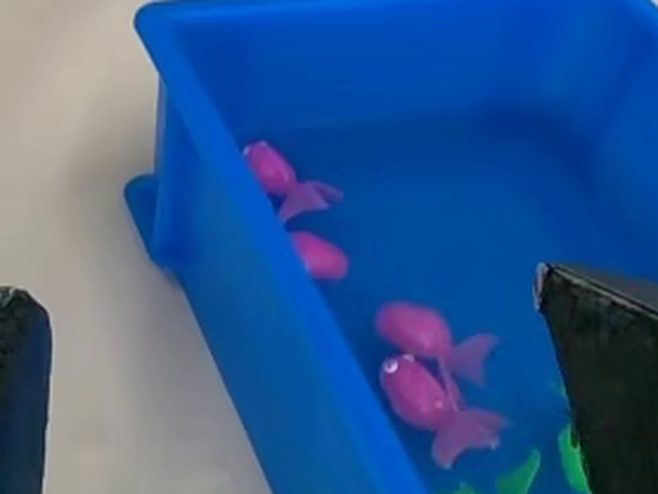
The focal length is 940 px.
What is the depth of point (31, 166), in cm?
34.8
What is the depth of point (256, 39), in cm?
29.9
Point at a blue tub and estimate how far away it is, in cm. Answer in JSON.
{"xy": [505, 124], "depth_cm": 36.8}
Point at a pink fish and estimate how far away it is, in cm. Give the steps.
Pixel: (422, 400)
Opposite edges: (380, 379), (481, 448)
Size in the image = √((481 − 380)² + (448 − 379)²) = 122 px
Real size ≈ 3.5 cm
Depth = focal length × real size / size in the image = 940 × 3.5 / 122 = 27.0 cm
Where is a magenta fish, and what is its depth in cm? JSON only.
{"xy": [301, 195], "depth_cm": 32.3}
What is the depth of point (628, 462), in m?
0.080
